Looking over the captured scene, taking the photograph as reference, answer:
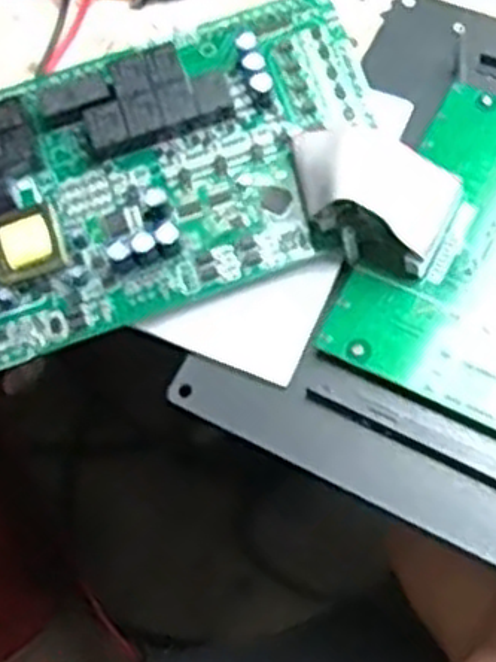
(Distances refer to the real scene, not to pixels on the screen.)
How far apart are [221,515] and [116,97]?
711 mm

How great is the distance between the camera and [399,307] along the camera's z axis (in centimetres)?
40.7

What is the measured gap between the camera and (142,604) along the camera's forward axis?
109.3cm

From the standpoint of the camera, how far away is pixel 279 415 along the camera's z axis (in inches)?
16.25

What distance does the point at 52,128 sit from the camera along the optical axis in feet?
1.402

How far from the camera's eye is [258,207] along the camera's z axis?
0.416 meters

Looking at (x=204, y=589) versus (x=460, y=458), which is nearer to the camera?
(x=460, y=458)

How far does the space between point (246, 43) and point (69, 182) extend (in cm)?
9.5

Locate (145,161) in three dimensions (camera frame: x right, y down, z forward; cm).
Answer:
(-4.4, -7.2, 42.4)

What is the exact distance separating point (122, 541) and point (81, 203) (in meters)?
0.696

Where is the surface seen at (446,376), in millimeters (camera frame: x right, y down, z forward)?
(78, 18, 394)

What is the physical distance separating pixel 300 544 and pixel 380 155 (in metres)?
0.747

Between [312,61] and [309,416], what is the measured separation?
0.153m

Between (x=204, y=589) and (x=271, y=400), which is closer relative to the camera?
(x=271, y=400)

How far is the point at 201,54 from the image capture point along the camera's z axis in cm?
43.5

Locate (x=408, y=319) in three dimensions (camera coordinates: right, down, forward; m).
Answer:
(0.066, -0.005, 0.405)

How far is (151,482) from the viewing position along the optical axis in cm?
103.7

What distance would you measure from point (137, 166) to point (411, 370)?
144mm

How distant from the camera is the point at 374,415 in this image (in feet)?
1.312

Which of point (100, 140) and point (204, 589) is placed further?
point (204, 589)

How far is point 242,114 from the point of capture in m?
0.425
